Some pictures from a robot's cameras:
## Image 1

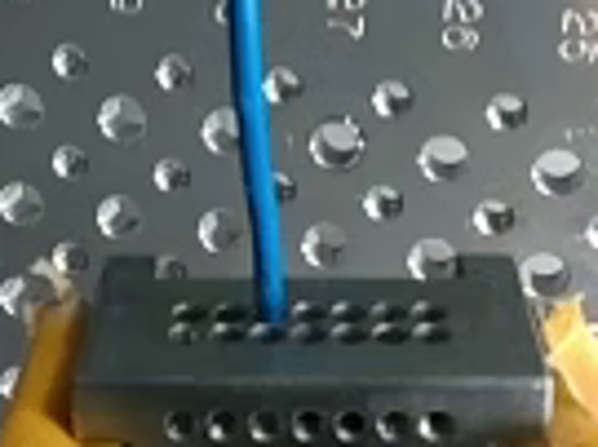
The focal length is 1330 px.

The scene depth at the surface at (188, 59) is 24 centimeters.
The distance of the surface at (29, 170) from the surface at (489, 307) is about 15 centimeters.
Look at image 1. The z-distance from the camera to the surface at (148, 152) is 25 centimeters.
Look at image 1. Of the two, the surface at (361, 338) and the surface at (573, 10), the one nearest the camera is the surface at (361, 338).
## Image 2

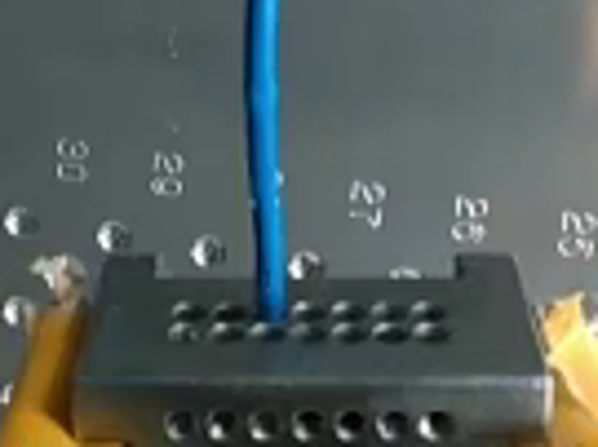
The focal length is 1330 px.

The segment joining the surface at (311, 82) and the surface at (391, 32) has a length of 2 centimeters.
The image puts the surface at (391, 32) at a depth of 24 centimeters.
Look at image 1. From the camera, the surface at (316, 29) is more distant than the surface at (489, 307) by 11 centimeters.
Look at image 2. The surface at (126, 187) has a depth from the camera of 26 centimeters.
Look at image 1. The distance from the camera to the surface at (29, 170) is 25 centimeters.
